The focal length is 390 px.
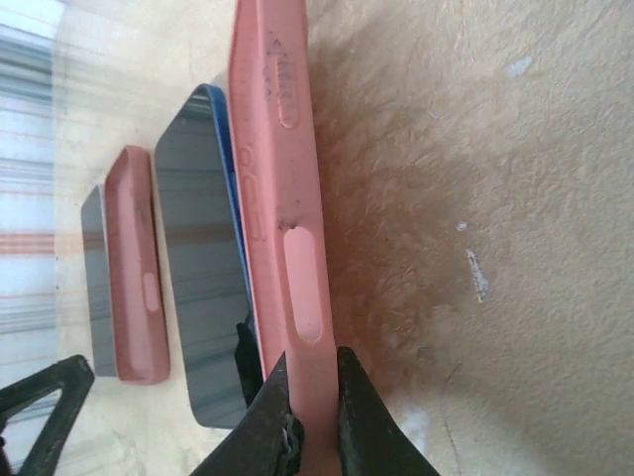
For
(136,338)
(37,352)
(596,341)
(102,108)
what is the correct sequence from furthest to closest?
(37,352)
(102,108)
(136,338)
(596,341)

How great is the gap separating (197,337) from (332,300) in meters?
0.092

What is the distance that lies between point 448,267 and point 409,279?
0.46 inches

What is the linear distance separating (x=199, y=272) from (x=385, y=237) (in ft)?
0.350

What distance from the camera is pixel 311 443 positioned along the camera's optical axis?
0.239 ft

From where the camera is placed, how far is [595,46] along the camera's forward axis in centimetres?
7.4

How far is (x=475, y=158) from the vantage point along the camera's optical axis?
0.301 ft

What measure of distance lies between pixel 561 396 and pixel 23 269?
64.8 cm

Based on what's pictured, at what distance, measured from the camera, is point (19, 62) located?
549 millimetres

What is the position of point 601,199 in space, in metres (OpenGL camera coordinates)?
(0.055, 0.007, -0.073)

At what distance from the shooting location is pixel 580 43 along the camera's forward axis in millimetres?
76

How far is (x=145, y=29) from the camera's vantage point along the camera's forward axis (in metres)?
0.260

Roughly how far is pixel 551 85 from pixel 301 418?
8.3 cm

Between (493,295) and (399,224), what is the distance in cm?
3.1

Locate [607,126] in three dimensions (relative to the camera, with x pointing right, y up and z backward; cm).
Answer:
(5.5, 2.1, -7.3)

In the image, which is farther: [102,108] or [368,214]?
[102,108]

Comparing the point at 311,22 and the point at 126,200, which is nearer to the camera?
the point at 311,22

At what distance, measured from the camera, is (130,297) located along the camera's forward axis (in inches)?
10.52

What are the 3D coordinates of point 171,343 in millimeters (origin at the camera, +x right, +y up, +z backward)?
(-81, -61, -221)

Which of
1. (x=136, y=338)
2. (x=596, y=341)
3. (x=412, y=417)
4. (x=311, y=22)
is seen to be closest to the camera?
(x=596, y=341)

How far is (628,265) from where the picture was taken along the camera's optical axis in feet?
0.231

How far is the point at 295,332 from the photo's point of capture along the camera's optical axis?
0.078 m

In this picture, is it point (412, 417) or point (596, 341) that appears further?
point (412, 417)
